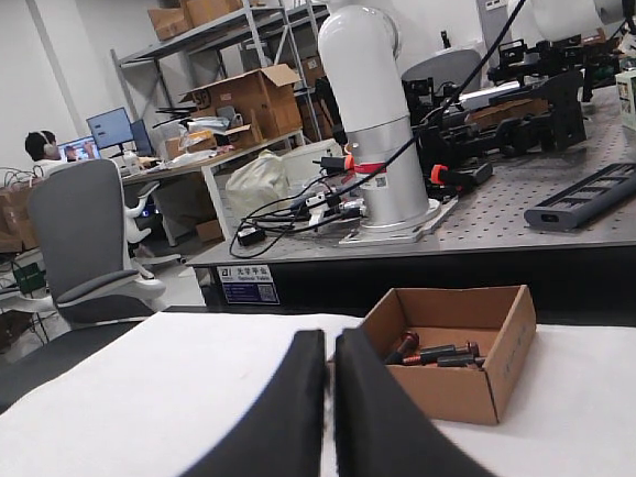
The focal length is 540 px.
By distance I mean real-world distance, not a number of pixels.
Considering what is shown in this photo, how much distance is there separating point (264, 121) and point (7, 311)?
205.8 cm

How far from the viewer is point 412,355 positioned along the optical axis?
21.17 inches

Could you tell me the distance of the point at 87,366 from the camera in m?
0.755

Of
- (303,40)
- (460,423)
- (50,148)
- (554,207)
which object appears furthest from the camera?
(303,40)

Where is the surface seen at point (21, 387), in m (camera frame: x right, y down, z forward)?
(-0.785, 0.394, 1.469)

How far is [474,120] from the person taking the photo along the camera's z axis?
1082mm

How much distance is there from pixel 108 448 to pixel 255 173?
3.309m

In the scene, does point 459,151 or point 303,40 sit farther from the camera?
point 303,40

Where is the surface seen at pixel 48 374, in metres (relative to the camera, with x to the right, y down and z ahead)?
(-0.726, 0.366, 1.495)

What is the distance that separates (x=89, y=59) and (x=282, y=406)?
4720 millimetres

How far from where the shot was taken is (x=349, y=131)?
714 millimetres

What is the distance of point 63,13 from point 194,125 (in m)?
1.443

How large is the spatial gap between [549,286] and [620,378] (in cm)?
15.9

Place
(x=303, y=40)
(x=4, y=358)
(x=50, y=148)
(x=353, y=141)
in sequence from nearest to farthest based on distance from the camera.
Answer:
(x=353, y=141)
(x=4, y=358)
(x=50, y=148)
(x=303, y=40)

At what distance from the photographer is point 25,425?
0.640 meters

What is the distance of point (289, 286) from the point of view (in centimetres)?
80.1

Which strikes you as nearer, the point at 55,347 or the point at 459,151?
the point at 459,151

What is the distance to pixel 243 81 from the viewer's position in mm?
3758

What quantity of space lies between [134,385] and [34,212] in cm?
143.2

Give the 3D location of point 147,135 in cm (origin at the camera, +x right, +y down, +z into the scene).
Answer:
(-130.9, -79.3, 416.9)

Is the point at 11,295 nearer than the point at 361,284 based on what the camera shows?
No

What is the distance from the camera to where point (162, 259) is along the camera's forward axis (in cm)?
382.7

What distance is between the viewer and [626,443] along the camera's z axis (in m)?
0.367
